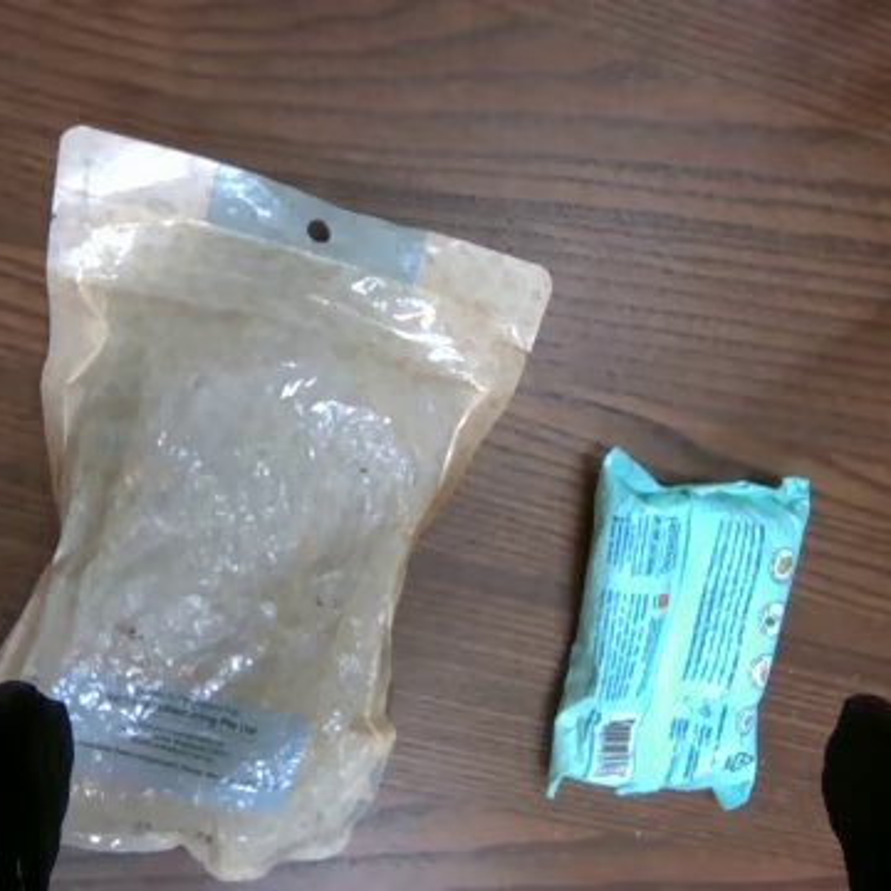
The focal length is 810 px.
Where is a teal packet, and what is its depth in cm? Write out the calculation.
Location: (696, 543)
Opposite edges: (650, 791), (705, 487)
Size in pixels = √((705 - 650)² + (791 - 487)²) = 309 px
Real size ≈ 11.5 cm
Depth = focal length × real size / size in pixels = 810 × 11.5 / 309 = 30.1 cm
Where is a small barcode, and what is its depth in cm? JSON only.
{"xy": [615, 756], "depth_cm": 28.8}
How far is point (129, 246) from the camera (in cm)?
24.7
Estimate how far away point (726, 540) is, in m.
0.276
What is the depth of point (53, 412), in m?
0.249
